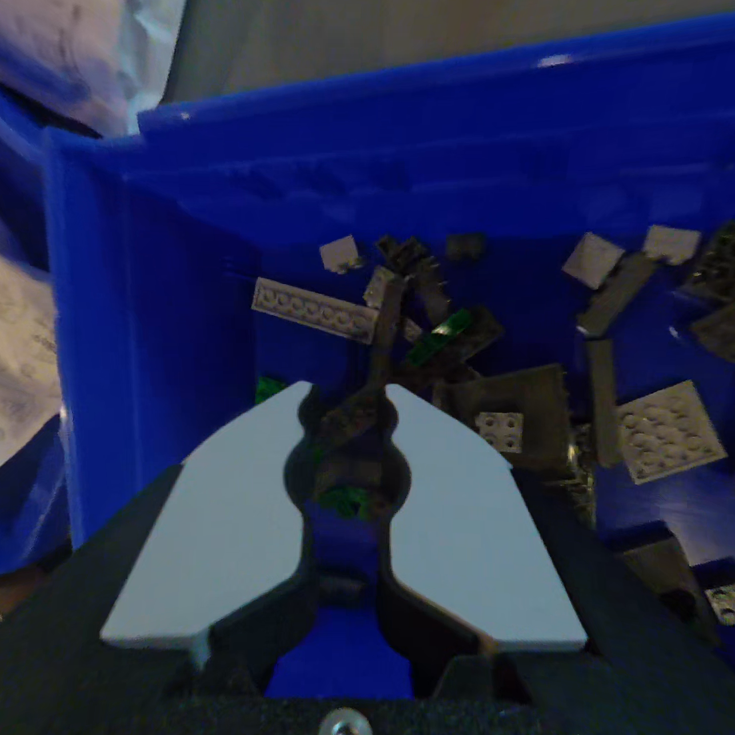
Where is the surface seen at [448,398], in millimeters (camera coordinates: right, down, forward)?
(35, 16, 198)

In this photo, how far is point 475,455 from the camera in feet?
0.319

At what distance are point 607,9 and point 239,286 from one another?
180 millimetres

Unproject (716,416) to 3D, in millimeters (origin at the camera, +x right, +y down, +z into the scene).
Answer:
(135, 22, 181)

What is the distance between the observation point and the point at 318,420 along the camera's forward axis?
21.7cm

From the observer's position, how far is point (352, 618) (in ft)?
0.724

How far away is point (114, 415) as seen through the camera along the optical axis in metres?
0.162

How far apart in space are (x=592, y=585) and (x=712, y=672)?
1.7 cm

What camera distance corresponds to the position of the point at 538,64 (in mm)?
105

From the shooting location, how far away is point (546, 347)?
19.8 centimetres

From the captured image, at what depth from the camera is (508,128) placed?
0.126 meters

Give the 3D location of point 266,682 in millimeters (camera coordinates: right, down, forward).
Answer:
(-43, 134, 177)

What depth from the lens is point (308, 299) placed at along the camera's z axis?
0.739ft

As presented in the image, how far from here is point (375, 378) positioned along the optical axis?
20.8cm
